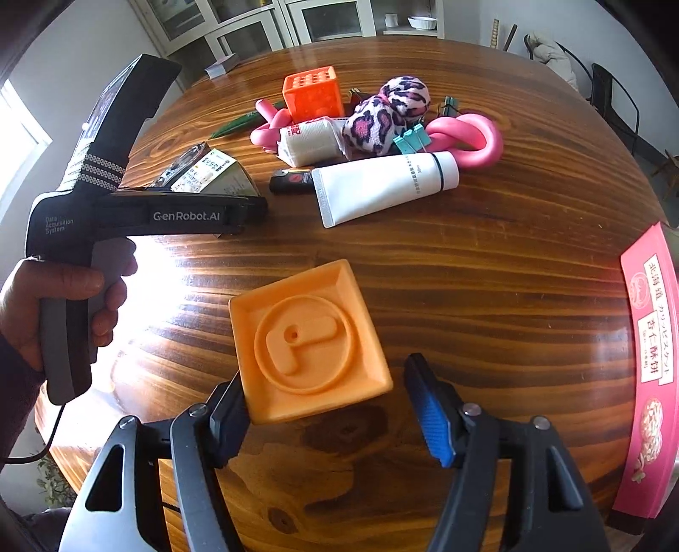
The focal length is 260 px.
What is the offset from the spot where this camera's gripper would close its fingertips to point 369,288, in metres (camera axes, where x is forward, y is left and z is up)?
(0.023, -0.020, 0.037)

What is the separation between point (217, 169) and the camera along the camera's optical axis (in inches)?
6.35

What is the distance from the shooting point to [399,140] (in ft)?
0.533

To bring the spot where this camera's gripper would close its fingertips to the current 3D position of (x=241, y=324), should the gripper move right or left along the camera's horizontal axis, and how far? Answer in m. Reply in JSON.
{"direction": "left", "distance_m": 0.041}

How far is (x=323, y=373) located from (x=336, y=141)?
166 millimetres

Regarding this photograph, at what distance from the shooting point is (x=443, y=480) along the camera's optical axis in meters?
0.102

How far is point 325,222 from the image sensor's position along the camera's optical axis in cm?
17.3

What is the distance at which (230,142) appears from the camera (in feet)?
0.837

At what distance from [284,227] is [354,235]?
0.052 metres

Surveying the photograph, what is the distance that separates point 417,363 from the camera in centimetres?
10.5

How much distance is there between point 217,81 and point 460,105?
54.9 cm

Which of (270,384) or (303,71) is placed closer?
(270,384)

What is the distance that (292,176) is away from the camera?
0.188m

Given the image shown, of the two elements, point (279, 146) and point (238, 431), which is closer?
point (238, 431)

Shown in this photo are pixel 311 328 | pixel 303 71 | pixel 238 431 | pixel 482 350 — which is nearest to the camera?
pixel 238 431

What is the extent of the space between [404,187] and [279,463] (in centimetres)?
18.4

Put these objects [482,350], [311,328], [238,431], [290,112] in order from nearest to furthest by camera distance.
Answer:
[238,431]
[311,328]
[482,350]
[290,112]

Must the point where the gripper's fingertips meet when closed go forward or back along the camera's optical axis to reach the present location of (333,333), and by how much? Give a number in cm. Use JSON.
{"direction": "back", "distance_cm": 2.9}

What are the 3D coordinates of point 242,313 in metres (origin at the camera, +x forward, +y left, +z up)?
(0.111, 0.041, -0.010)

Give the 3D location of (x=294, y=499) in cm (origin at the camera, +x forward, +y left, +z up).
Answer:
(11.1, 2.2, -11.7)

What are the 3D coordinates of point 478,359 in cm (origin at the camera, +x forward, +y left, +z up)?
(12.4, -7.9, -3.8)

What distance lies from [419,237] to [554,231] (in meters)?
0.113

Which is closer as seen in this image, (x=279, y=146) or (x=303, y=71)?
(x=279, y=146)

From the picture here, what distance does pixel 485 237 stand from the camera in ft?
0.493

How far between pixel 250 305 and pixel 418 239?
0.110 meters

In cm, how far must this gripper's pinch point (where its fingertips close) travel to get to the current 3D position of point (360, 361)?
3.6

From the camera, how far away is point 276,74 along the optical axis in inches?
13.57
